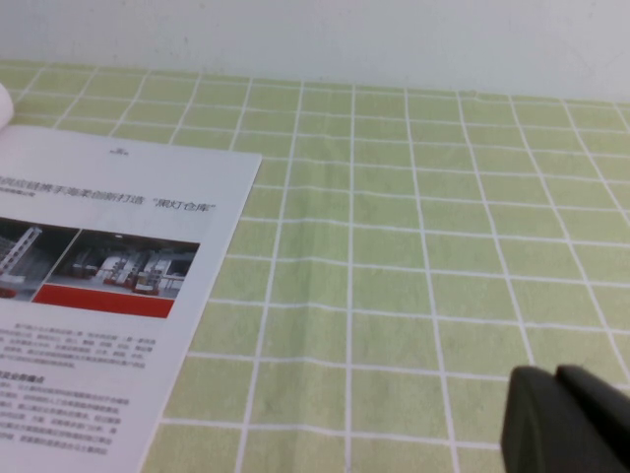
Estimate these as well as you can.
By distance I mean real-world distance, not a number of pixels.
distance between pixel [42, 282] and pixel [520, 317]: 28 cm
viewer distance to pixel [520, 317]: 35 cm
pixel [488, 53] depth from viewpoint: 55 cm
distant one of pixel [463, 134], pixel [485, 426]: pixel [463, 134]
